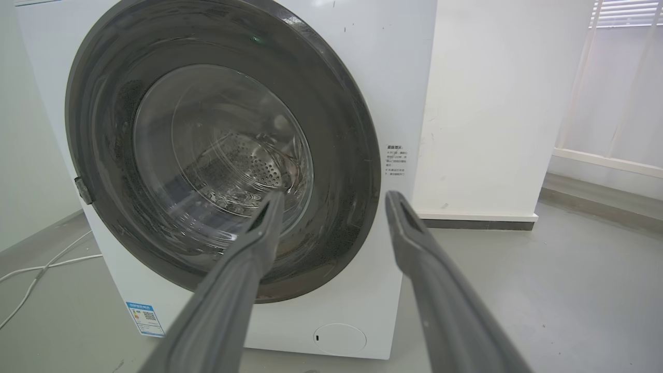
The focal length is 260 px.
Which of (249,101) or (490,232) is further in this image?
(490,232)

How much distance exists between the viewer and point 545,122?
0.863 m

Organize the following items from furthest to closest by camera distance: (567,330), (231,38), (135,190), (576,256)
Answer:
(576,256) > (567,330) > (135,190) > (231,38)

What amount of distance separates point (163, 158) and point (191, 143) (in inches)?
2.28

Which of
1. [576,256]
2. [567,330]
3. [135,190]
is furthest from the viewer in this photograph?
[576,256]

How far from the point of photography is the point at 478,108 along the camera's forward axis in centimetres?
87.4

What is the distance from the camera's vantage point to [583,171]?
1.258 metres

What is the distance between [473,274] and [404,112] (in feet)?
2.402

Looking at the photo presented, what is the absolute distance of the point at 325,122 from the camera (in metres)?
0.344

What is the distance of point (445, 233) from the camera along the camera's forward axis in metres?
1.061

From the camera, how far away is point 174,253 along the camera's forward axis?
1.562ft

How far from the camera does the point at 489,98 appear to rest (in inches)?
33.71

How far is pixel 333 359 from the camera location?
0.600 m

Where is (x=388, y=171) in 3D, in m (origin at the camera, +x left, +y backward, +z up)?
(-0.090, -0.387, 0.019)

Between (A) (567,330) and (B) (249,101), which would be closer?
(B) (249,101)

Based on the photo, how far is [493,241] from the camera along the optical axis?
39.29 inches

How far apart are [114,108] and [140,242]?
239 mm

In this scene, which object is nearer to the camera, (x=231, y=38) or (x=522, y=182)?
(x=231, y=38)

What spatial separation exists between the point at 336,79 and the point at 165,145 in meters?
0.335

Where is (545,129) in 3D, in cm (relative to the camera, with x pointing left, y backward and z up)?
(-75.7, -87.3, 19.1)

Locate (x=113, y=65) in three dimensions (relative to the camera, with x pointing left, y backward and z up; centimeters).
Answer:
(31.1, -35.6, 17.1)

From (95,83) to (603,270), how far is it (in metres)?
1.428

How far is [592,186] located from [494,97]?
2.992 feet
